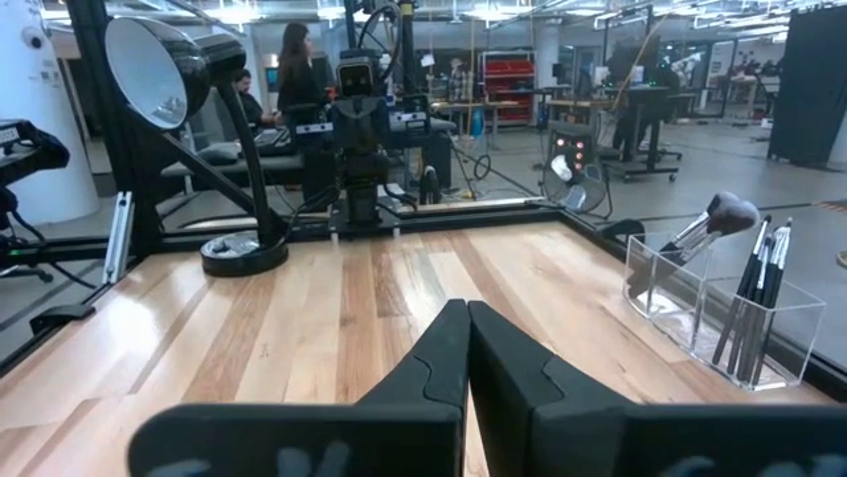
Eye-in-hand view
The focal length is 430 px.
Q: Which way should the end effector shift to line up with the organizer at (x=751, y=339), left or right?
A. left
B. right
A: B
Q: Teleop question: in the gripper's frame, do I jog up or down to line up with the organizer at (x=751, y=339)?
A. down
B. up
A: A
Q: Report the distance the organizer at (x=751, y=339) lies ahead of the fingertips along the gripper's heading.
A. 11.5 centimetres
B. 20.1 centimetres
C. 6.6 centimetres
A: B
